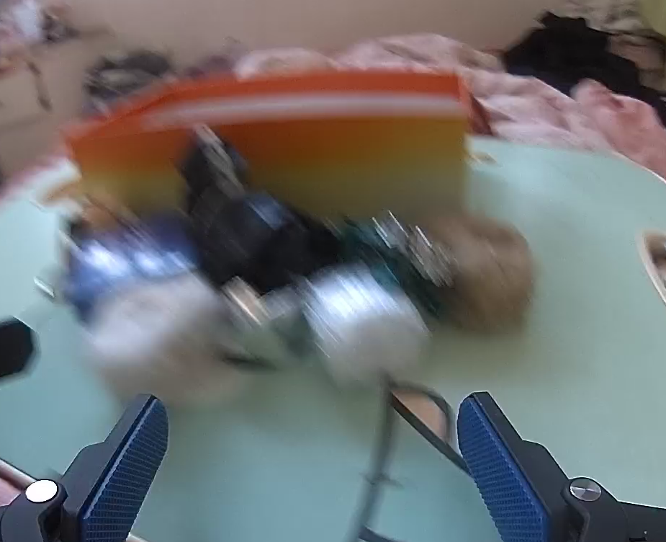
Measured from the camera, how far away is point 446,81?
0.877 ft

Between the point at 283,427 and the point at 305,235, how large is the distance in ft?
0.245

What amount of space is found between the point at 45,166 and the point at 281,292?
108.3 cm

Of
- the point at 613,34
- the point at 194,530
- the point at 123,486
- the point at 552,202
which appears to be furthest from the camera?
the point at 613,34

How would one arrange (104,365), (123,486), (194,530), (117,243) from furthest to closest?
1. (117,243)
2. (104,365)
3. (194,530)
4. (123,486)

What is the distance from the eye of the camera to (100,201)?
22.8cm

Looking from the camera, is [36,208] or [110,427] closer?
[110,427]

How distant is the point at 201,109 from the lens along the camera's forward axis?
0.316m

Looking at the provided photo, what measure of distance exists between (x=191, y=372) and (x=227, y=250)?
0.050 metres

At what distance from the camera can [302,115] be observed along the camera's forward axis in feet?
0.641

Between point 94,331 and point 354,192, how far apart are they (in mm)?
133

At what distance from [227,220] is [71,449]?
0.112 meters

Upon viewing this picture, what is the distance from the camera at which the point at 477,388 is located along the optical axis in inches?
6.04

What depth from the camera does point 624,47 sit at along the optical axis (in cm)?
89.6

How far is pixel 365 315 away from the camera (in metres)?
0.145

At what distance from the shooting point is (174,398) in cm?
15.4

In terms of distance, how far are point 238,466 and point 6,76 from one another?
1438 millimetres

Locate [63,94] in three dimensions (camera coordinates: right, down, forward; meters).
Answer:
(-0.829, -0.556, 1.129)

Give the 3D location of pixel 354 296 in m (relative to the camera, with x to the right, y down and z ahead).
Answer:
(0.007, 0.009, 0.153)

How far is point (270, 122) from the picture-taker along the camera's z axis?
199 mm

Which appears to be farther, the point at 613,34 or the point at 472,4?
the point at 472,4

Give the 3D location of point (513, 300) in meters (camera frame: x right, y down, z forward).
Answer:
(0.071, 0.011, 0.165)
